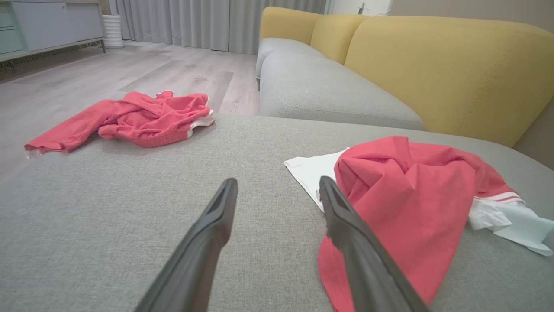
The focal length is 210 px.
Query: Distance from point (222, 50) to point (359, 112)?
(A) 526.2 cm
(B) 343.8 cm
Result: B
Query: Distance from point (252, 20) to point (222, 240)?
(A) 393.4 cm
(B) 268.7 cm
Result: A
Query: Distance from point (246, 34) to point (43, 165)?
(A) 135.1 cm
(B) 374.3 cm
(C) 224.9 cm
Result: B
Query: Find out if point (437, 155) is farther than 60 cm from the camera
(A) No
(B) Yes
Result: A
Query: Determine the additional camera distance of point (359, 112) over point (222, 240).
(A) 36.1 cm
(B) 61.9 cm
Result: B
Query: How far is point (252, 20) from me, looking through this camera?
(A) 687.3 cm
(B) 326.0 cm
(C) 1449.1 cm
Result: B
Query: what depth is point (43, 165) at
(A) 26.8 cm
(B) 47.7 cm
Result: A
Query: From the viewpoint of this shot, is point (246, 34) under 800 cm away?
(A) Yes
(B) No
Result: A
